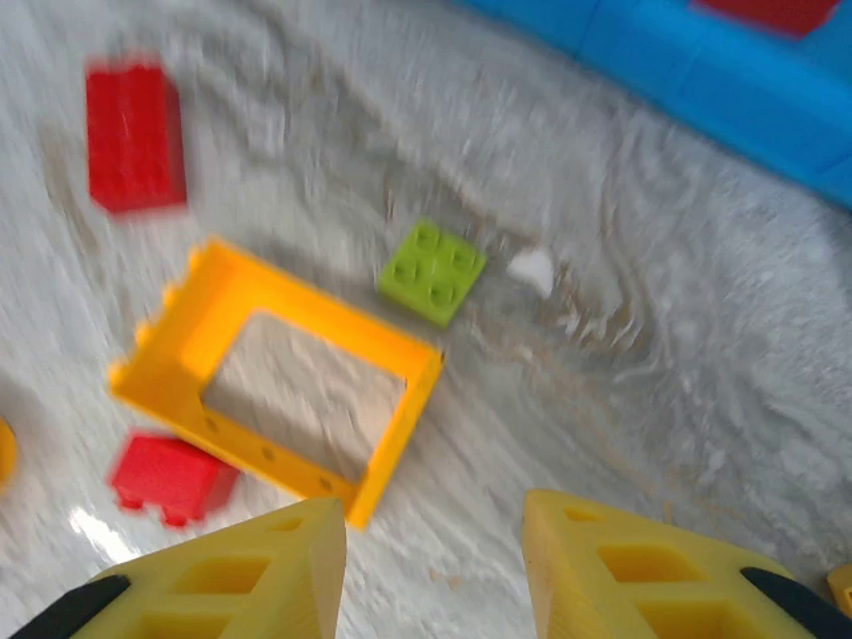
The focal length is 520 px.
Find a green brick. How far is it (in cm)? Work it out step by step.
Position in the image: (430, 276)
Edge pixels: (408, 308), (454, 236)
Size in pixels = √((454 - 408)² + (308 - 236)²) = 85 px
Physical size ≈ 3.4 cm
Depth = focal length · physical size / size in pixels = 520 · 3.4 / 85 = 20.8 cm
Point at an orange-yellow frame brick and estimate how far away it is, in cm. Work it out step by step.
Position in the image: (181, 349)
Edge pixels: (160, 319), (407, 442)
Size in pixels = √((407 - 160)² + (442 - 319)²) = 276 px
Physical size ≈ 9.8 cm
Depth = focal length · physical size / size in pixels = 520 · 9.8 / 276 = 18.5 cm
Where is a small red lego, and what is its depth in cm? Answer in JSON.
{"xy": [137, 173], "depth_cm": 20.7}
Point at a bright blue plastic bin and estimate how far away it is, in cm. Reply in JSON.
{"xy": [770, 93], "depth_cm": 18.9}
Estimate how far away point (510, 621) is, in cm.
18.7
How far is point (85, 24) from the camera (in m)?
0.246
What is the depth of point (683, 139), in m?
0.241
